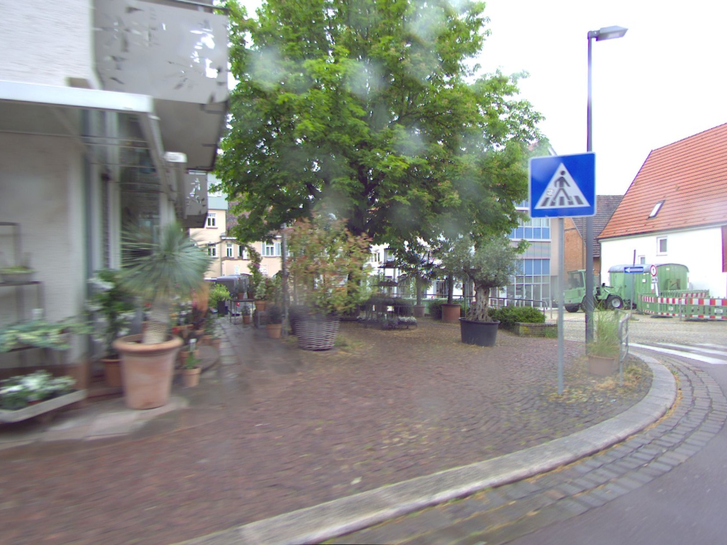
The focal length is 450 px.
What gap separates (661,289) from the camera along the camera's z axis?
2439 cm

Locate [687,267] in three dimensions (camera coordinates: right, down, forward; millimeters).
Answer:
(20356, -324, 29050)

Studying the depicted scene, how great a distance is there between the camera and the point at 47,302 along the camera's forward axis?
4.23 meters

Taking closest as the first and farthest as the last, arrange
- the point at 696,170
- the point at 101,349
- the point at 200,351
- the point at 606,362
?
the point at 101,349, the point at 200,351, the point at 606,362, the point at 696,170

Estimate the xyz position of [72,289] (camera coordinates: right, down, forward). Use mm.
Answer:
(-3035, 172, 4547)

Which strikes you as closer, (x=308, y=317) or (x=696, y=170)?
(x=308, y=317)

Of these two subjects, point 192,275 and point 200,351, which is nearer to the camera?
point 192,275

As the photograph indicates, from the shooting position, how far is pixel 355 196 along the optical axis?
13020 millimetres

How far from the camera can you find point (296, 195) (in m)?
16.6

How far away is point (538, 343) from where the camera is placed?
10.2 m

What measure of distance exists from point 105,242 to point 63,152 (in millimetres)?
2423

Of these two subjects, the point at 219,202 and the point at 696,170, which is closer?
the point at 696,170

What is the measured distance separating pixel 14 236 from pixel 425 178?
31.5ft

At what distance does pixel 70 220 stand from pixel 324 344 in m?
4.36

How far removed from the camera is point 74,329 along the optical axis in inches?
161

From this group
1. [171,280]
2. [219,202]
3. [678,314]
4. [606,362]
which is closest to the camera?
[171,280]

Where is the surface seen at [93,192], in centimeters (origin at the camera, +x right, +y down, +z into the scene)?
(-332, -95, 537)

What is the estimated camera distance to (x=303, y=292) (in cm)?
748

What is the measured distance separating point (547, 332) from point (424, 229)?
4857 millimetres

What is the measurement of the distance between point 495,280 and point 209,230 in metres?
39.9

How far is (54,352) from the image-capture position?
422 cm

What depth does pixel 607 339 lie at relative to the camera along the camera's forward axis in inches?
292

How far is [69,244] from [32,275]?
17.6 inches
